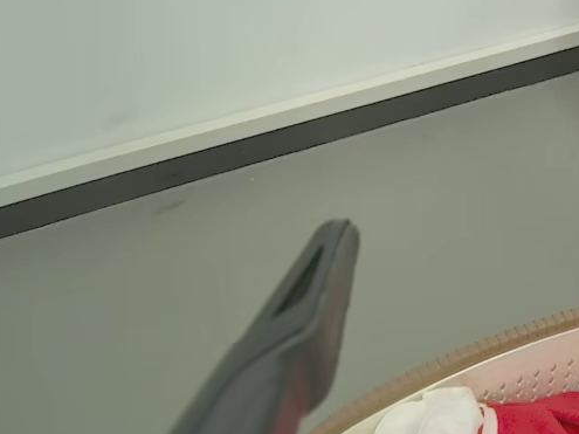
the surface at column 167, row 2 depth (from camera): 53.3cm
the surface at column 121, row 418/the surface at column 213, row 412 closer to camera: the surface at column 213, row 412
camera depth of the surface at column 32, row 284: 63.7cm
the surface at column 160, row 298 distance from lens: 59.3cm
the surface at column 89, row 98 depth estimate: 58.7cm
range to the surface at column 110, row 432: 52.0cm
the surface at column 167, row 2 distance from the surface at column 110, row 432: 36.1cm
